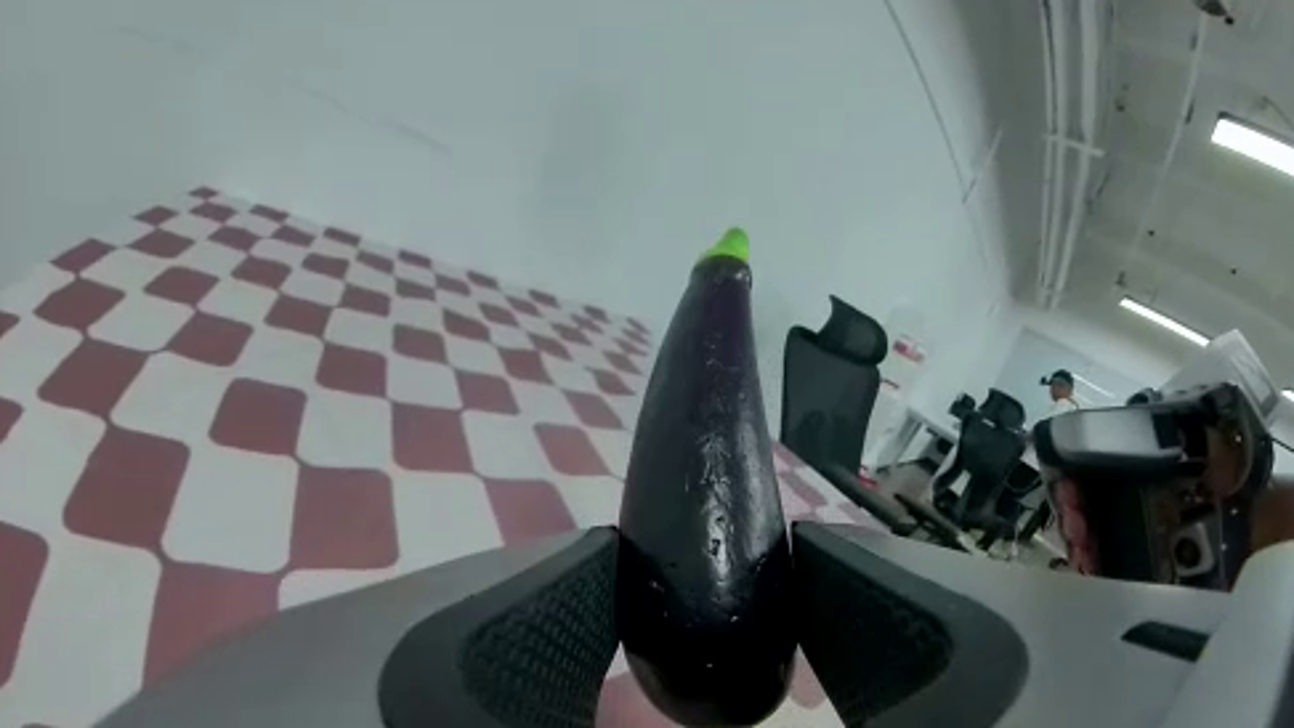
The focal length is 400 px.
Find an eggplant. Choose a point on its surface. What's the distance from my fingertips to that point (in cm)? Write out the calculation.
Where the fingertips would meet: at (733, 507), depth ≈ 11.0 cm
Eggplant: at (702, 596), depth ≈ 9.1 cm
Ahead = object depth − fingertip depth = 9.1 − 11.0 = -1.9 cm
Right of the fingertips ≈ -0.9 cm
Down from the fingertips ≈ 1.7 cm
Distance = √(ahead² + right² + down²) = √((-1.9)² + (-0.9)² + 1.7²) = 2.7 cm
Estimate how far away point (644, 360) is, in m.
0.787
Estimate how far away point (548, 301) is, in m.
0.812
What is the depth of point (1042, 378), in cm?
349.4
